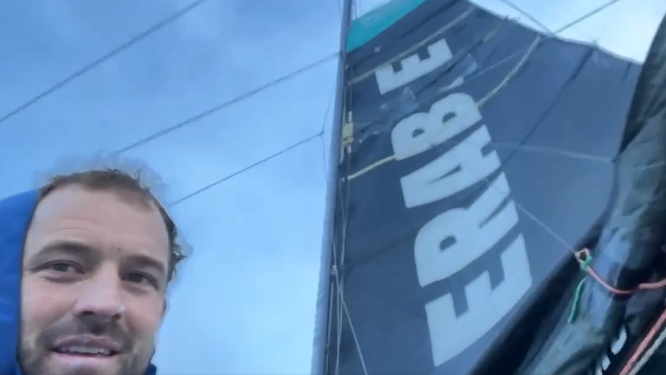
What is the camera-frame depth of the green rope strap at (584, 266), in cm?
96.3
